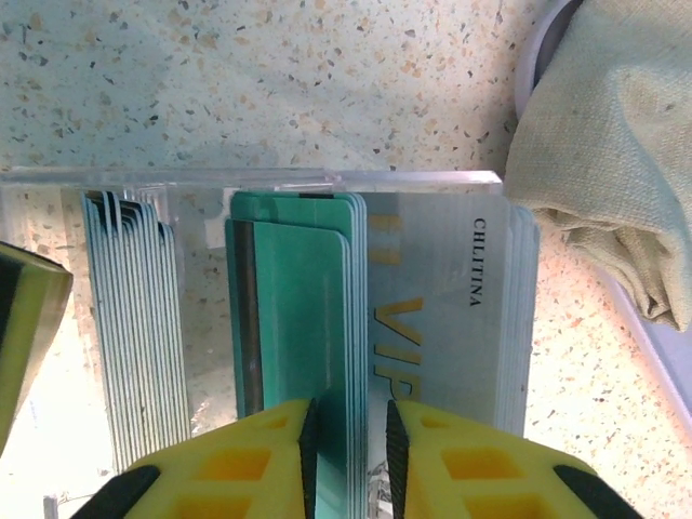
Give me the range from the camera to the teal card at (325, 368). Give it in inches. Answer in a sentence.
Relative to the camera, the teal card at (325, 368) sits at a depth of 3.5 inches.
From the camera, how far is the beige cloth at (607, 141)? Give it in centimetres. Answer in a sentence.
The range from the camera to the beige cloth at (607, 141) is 11.5 centimetres.
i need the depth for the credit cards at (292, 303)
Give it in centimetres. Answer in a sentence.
From where the picture was taken, the credit cards at (292, 303) is about 9.3 centimetres away.
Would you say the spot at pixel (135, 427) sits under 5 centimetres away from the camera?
No.
